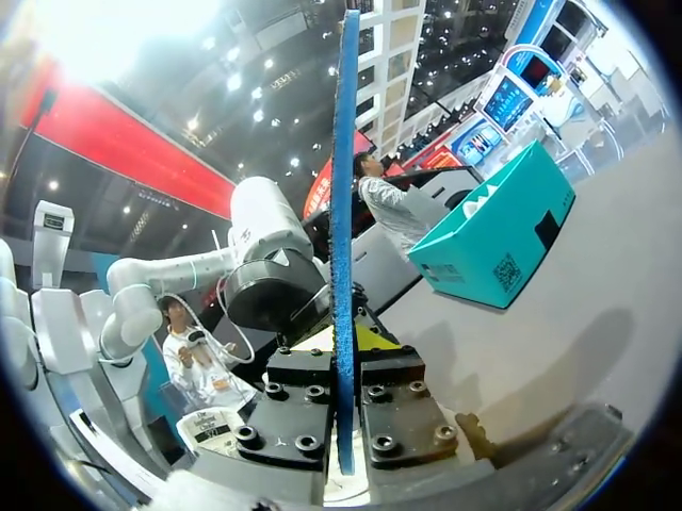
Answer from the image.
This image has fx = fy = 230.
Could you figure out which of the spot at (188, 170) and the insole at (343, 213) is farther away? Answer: The spot at (188, 170)
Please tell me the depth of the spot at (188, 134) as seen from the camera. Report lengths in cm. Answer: 388.0 centimetres
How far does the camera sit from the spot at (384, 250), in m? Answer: 2.606 metres
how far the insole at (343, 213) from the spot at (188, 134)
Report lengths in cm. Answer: 589.4 centimetres
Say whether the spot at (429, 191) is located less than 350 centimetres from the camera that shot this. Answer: Yes
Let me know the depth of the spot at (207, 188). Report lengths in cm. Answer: 494.6 centimetres
